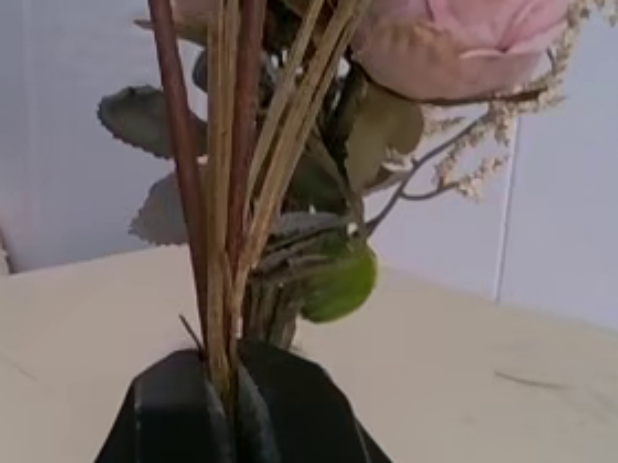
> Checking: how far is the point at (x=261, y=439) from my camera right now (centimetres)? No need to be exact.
Depth: 7 cm.
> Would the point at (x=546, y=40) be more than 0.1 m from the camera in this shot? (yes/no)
Yes.
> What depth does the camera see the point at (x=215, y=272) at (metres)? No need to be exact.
Estimated at 0.09 m.
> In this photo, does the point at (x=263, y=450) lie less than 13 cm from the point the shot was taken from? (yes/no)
Yes.
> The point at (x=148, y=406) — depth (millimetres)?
The depth is 74 mm.
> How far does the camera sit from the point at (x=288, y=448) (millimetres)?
71 mm, roughly.
